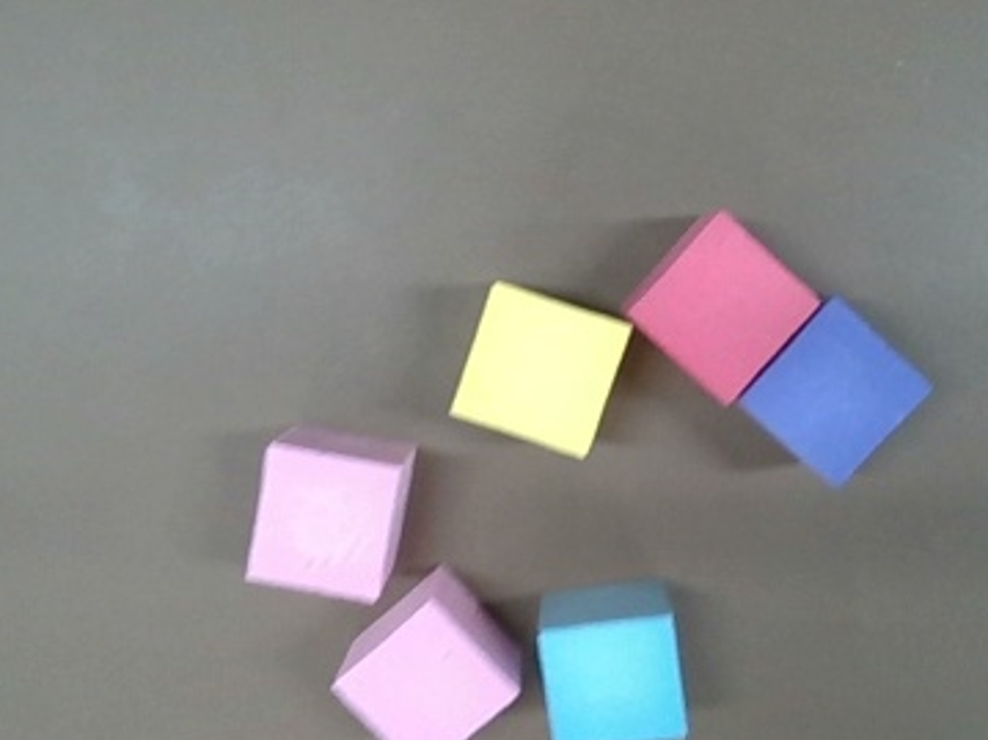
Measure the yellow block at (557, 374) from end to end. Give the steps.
True size ~ 6.3 cm
Edge pixels: (471, 346), (609, 392)
Size in the image = sqrt((609 - 471)**2 + (392 - 346)**2) = 145 px
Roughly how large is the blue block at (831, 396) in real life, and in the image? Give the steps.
True size ~ 6.2 cm
Edge pixels: (784, 447), (884, 341)
Size in the image = sqrt((884 - 784)**2 + (447 - 341)**2) = 146 px
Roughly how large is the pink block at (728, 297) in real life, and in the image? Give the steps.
True size ~ 6.2 cm
Edge pixels: (672, 359), (770, 251)
Size in the image = sqrt((770 - 672)**2 + (359 - 251)**2) = 146 px
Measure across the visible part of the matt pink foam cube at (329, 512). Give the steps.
True size ~ 6.4 cm
Edge pixels: (259, 500), (400, 525)
Size in the image = sqrt((400 - 259)**2 + (525 - 500)**2) = 143 px
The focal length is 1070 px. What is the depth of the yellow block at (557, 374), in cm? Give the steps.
Depth = focal length * true size / size in the image = 1070 * 6.3 / 145 = 46.5 cm
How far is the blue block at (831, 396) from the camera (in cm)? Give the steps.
Depth = focal length * true size / size in the image = 1070 * 6.2 / 146 = 45.4 cm
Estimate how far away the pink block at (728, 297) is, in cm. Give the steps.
Depth = focal length * true size / size in the image = 1070 * 6.2 / 146 = 45.4 cm
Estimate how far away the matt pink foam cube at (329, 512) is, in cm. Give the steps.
Depth = focal length * true size / size in the image = 1070 * 6.4 / 143 = 47.9 cm
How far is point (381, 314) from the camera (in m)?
0.521
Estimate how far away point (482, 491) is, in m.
0.534
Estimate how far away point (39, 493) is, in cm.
53.9
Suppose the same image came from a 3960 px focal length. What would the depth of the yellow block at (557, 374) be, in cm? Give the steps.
Depth = focal length * true size / size in the image = 3960 * 6.3 / 145 = 172.1 cm
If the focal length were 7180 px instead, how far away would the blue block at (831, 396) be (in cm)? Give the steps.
Depth = focal length * true size / size in the image = 7180 * 6.2 / 146 = 304.9 cm
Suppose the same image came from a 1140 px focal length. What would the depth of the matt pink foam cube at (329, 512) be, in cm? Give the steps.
Depth = focal length * true size / size in the image = 1140 * 6.4 / 143 = 51.0 cm
